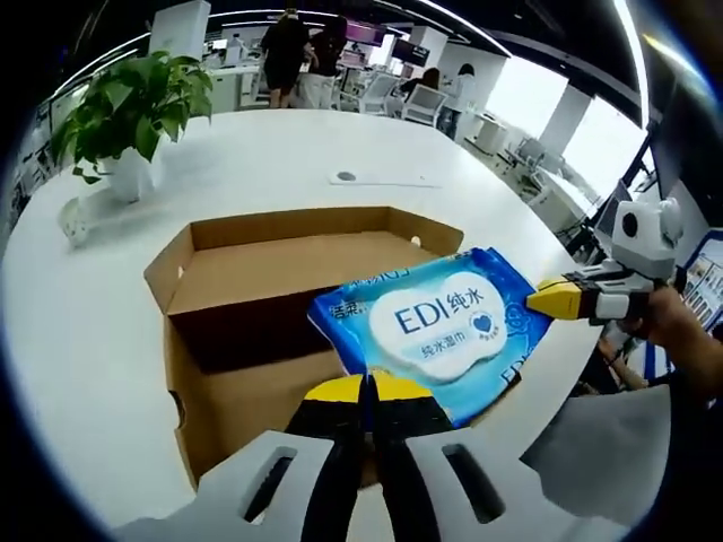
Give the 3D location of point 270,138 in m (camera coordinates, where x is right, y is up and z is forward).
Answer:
(-0.275, 0.365, 0.553)

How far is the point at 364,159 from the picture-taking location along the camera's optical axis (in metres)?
0.573

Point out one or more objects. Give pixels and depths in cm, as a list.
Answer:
- open cardboard shoe box [260,277]: 20.6 cm

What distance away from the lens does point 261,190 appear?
1.307 feet

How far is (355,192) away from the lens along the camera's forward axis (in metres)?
0.461

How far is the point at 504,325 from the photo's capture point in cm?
15.7

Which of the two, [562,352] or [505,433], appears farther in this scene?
[562,352]

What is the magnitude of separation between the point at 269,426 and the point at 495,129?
524.4 cm

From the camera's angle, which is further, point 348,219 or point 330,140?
point 330,140

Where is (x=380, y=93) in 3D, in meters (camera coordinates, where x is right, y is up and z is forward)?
(0.114, 1.910, 2.078)

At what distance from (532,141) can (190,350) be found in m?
5.062

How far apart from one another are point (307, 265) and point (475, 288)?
158 millimetres

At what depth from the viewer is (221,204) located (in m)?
0.350

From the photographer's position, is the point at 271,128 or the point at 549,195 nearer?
the point at 271,128

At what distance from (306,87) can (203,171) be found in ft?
8.032

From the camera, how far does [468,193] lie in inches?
24.19

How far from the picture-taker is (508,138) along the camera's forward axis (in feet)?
12.874

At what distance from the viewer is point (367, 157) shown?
0.586 metres
